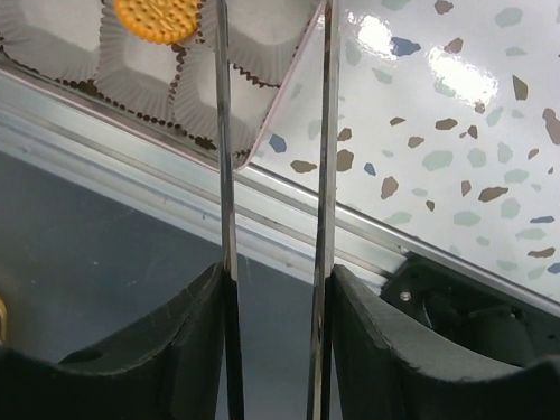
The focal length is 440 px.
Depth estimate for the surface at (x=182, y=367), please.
3.1 inches
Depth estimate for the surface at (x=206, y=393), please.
4.1 inches
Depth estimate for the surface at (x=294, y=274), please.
15.8 inches
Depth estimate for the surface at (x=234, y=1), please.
10.7 inches
